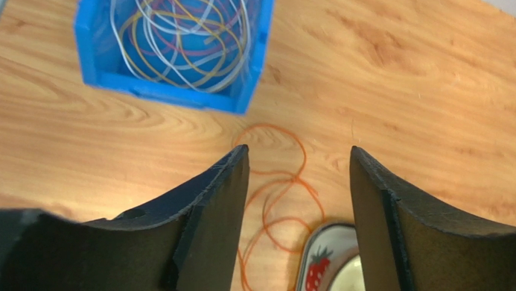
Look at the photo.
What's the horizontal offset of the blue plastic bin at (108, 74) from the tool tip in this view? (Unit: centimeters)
18.1 cm left
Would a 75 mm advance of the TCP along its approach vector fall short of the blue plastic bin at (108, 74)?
Yes
